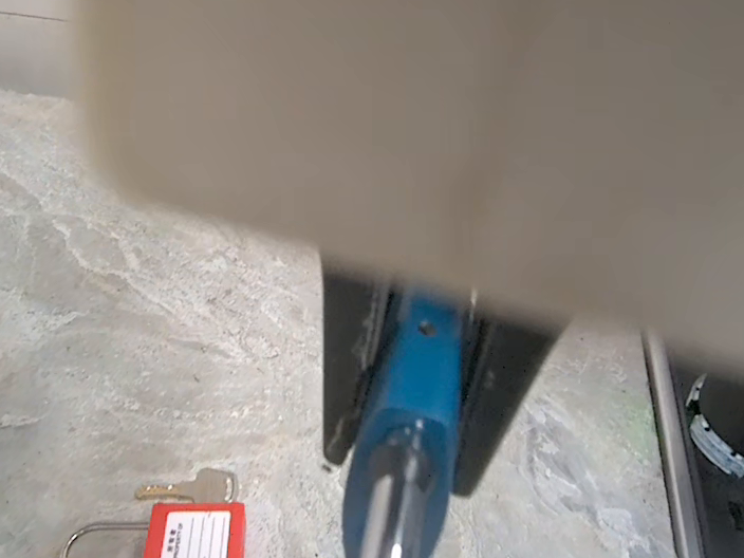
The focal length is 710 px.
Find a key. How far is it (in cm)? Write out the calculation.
Pixel: (214, 485)
Endpoints: (143, 486), (237, 486)
Size in pixels = 237 − 143 = 94 px
Actual size ≈ 5.0 cm
Depth = focal length × actual size / size in pixels = 710 × 5.0 / 94 = 37.8 cm
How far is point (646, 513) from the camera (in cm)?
37.3
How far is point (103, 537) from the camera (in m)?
0.36
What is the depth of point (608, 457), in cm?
40.0
